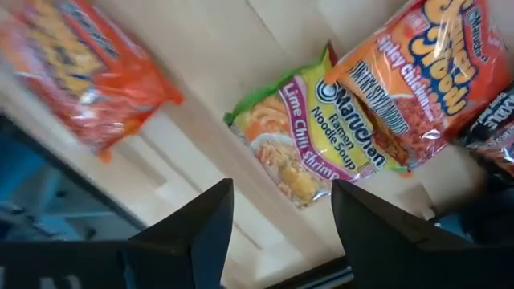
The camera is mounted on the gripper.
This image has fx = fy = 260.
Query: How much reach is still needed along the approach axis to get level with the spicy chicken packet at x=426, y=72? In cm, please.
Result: about 9.8 cm
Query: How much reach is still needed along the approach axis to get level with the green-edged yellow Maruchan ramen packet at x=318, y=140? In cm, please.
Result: about 11.9 cm
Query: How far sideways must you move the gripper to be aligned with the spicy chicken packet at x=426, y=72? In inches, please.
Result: right: 4.2 in
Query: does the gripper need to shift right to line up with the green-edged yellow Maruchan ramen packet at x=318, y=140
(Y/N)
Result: Y
